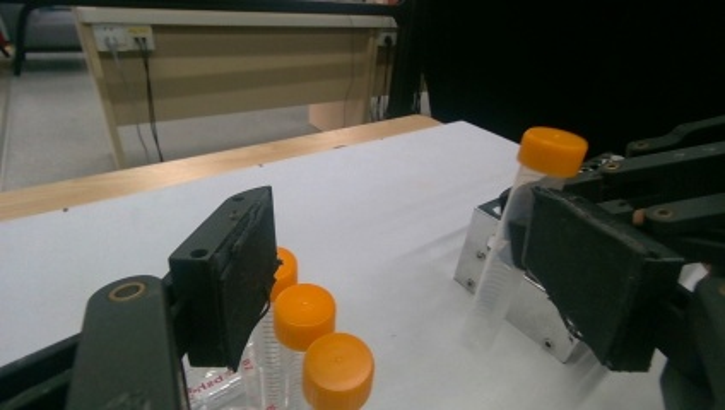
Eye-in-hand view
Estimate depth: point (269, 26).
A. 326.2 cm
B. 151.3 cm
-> B
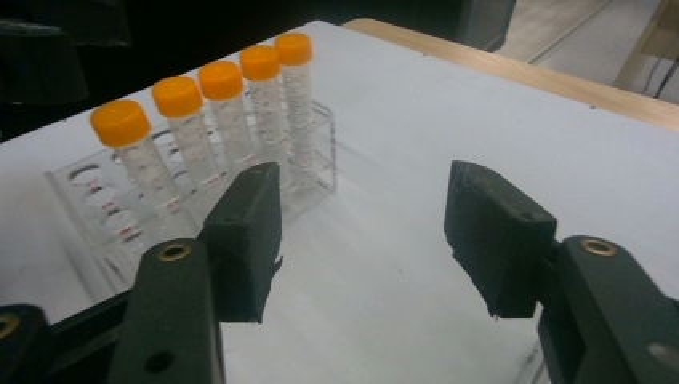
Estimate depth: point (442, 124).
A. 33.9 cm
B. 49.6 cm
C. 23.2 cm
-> A
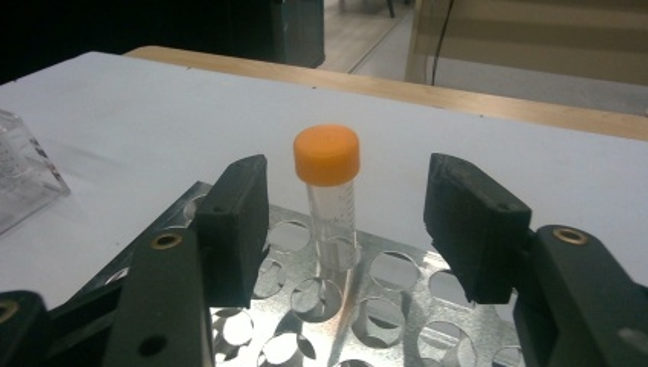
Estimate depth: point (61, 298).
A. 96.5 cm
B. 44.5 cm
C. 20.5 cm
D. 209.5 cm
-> C
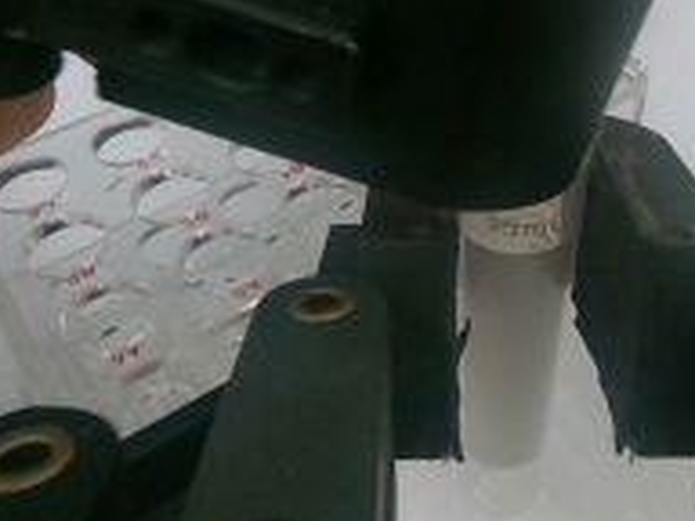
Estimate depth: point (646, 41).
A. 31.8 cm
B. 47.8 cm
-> A
